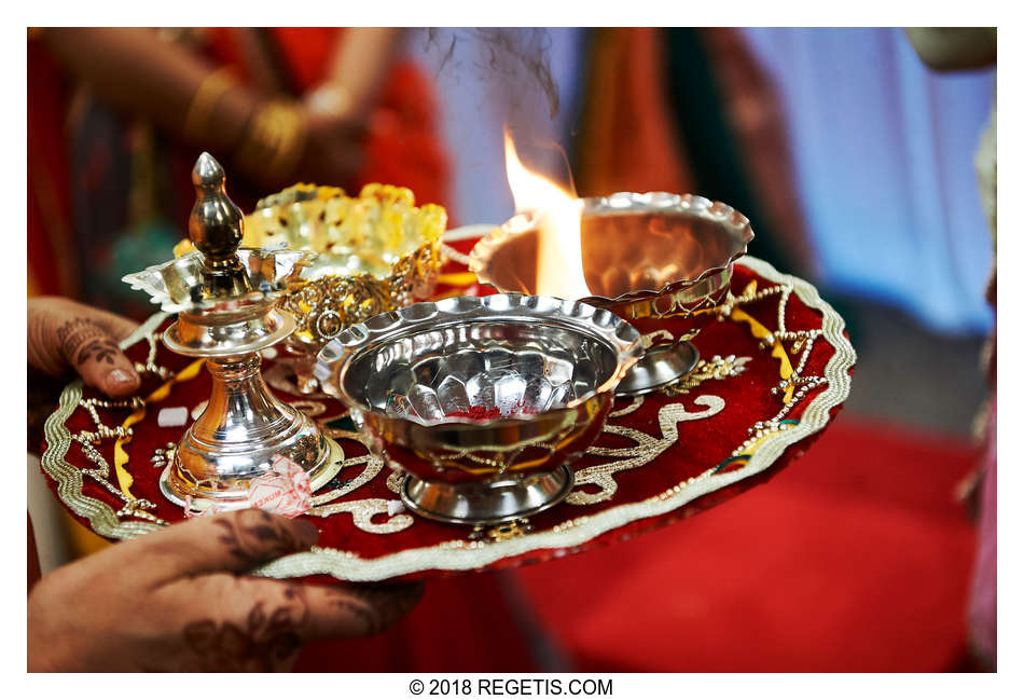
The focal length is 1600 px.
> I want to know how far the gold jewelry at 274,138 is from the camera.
0.900 m
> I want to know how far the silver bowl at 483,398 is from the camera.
0.548 m
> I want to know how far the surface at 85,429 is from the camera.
0.565 m
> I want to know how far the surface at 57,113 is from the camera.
0.872 m
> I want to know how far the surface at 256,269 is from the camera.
0.537 m
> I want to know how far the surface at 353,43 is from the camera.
0.946 m
